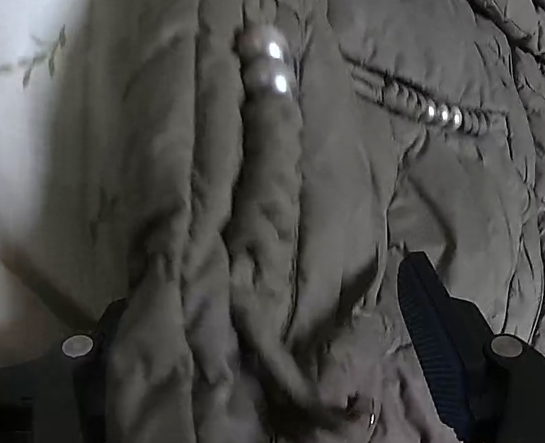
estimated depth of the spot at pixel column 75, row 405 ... 6.2 centimeters
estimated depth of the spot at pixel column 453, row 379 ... 7.2 centimeters
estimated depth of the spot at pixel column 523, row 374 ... 6.4 centimeters
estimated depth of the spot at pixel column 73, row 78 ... 11.2 centimeters
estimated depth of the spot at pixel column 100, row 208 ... 11.6 centimeters
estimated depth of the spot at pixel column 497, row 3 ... 24.8 centimeters
